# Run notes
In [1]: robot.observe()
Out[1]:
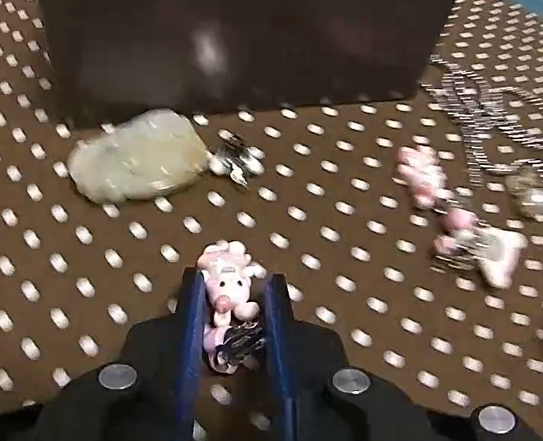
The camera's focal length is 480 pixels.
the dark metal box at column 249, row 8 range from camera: 5.3 inches
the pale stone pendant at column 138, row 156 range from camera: 5.7 inches
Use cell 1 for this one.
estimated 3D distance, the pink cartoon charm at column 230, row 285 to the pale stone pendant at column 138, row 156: 2.0 inches
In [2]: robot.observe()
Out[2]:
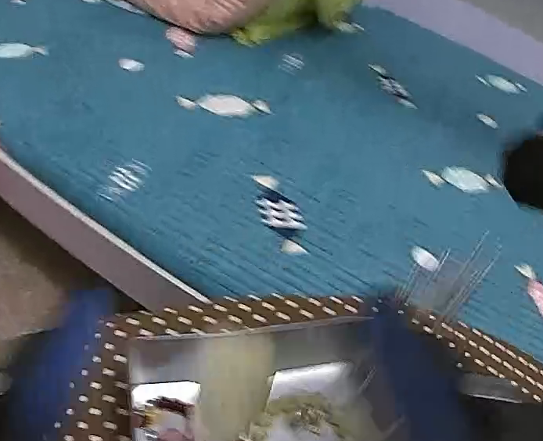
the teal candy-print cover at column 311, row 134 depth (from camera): 36.5 inches
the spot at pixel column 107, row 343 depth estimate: 11.1 inches
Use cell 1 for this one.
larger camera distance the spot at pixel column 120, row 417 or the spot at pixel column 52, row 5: The spot at pixel column 52, row 5
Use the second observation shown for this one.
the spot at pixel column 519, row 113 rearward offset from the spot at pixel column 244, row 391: 37.5 inches
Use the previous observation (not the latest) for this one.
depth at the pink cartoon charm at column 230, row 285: 5.1 inches
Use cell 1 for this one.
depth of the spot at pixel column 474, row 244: 6.0 inches
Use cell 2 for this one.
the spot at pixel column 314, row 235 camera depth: 29.8 inches
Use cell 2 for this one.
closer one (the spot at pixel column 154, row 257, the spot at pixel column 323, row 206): The spot at pixel column 154, row 257
